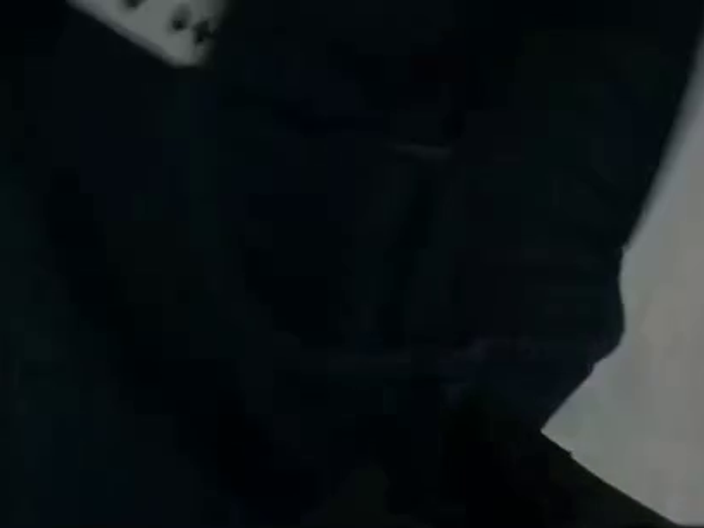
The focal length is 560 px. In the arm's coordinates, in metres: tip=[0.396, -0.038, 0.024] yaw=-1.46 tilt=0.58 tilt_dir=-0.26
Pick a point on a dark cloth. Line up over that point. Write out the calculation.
Dark cloth: pixel (292, 259)
Where the gripper would land: (432, 415)
Gap right in the picture ≈ -0.034 m
Gap up in the picture ≈ 0.037 m
Picture right, in the arm's axes = (cos(yaw), sin(yaw)) = (cos(-1.46), sin(-1.46)) = (0.111, -0.994)
Picture up, in the arm's axes = (-sin(yaw), cos(yaw)) = (0.994, 0.111)
Move = gap right × picture right + gap up × picture up = -0.034 × (0.111, -0.994) + 0.037 × (0.994, 0.111) = (0.033, 0.038) m
New position = tip + move = (0.396, -0.038) + (0.033, 0.038) = (0.429, 0.000) m
Length of the move = √(0.033² + 0.038²) = 0.050 m
Lined up before the move (within 0.02 m)? 0.050 ≥ 0.02, so no
